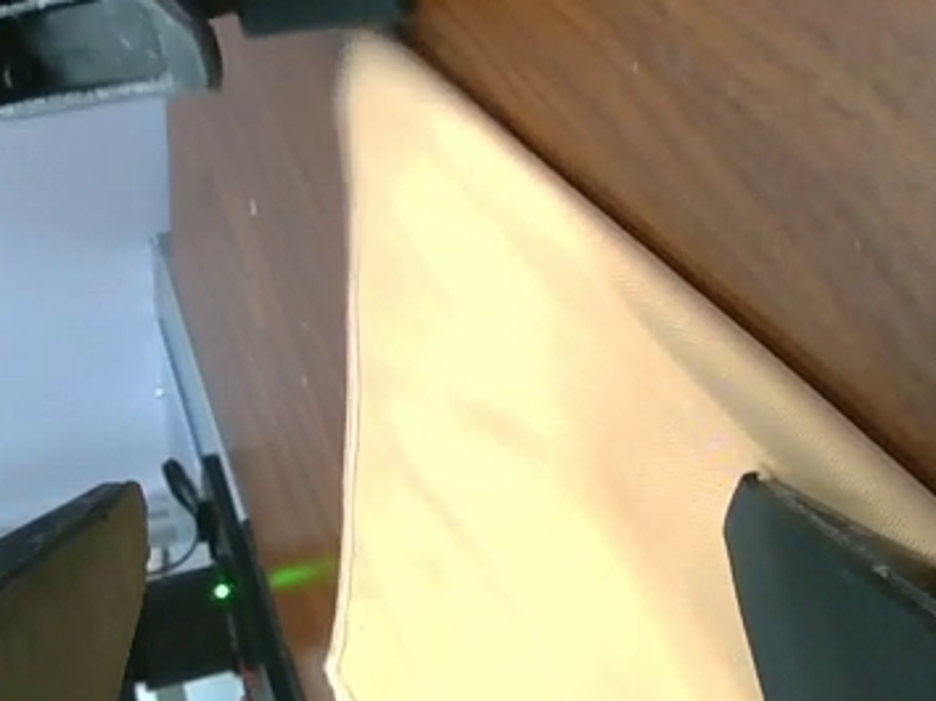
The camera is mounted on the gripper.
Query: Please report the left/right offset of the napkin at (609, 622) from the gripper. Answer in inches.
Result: 1.3 in right.
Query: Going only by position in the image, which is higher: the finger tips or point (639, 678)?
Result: The finger tips.
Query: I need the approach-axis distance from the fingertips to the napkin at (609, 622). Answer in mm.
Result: 10 mm.
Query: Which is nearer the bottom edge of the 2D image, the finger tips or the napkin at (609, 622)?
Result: The napkin at (609, 622).
